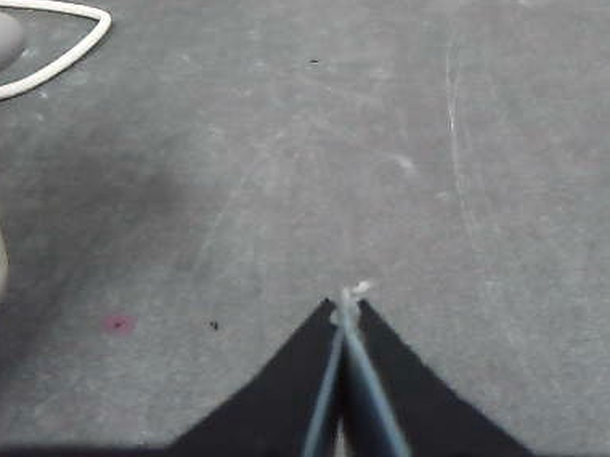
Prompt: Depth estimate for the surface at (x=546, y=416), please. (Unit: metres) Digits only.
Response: 0.260

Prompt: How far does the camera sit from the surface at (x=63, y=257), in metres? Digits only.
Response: 0.322

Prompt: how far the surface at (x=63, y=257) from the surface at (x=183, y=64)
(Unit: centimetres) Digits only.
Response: 19.5

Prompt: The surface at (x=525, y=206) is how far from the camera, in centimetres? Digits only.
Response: 35.9

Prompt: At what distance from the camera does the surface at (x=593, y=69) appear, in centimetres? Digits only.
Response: 48.6

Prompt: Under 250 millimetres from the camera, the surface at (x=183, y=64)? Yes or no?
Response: No

